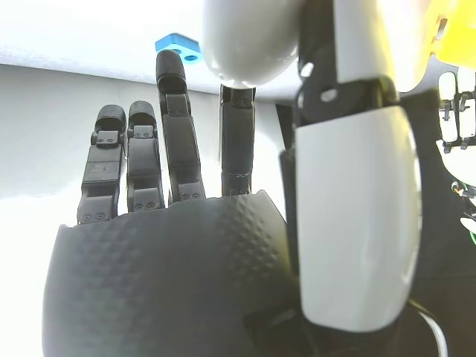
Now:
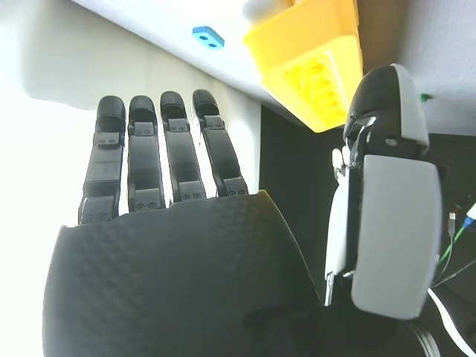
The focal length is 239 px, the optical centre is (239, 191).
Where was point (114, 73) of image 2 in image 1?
[82, 134]
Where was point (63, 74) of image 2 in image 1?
[16, 160]
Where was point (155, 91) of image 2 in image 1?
hidden
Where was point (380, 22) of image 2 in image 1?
out of view
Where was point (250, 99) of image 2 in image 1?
[260, 103]
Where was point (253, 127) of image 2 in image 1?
[272, 134]
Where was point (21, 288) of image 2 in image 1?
out of view
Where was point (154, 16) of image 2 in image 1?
[99, 46]
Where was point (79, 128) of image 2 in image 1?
[58, 219]
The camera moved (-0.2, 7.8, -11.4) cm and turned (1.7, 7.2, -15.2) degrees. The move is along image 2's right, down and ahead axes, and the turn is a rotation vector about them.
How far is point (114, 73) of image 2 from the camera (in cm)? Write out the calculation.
Match in image 1: (82, 134)
Lens distortion: too large to triangulate
Estimated depth ≈ 38.4 cm
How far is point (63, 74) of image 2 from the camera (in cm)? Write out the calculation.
Match in image 1: (16, 160)
Lens distortion: too large to triangulate
Estimated depth ≈ 33.8 cm
